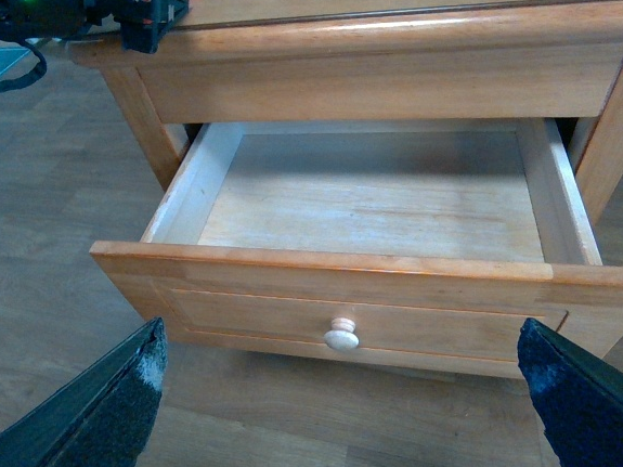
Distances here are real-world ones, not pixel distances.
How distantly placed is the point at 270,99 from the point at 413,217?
0.180 meters

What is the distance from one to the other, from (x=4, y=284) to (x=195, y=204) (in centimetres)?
67.4

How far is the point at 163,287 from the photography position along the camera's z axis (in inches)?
13.15

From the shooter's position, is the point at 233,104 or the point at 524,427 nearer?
the point at 233,104

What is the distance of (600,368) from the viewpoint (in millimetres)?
81

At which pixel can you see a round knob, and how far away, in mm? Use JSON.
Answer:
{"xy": [340, 336], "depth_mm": 318}

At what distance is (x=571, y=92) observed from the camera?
321 millimetres

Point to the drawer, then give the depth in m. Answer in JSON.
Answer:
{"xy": [363, 193], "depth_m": 0.461}

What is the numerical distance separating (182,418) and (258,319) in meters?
0.383

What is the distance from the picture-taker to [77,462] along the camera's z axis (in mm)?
66

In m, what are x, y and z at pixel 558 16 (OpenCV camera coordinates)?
(0.157, -0.138, 0.276)

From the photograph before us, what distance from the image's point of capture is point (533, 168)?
41.9 centimetres

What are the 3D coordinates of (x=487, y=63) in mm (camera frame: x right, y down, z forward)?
(127, -123, 313)

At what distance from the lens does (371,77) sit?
13.23 inches

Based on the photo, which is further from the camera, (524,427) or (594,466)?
(524,427)

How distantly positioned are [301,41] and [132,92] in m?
0.173

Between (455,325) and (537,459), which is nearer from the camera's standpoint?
(455,325)

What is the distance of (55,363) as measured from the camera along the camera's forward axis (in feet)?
2.375

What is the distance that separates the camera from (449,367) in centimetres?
35.9
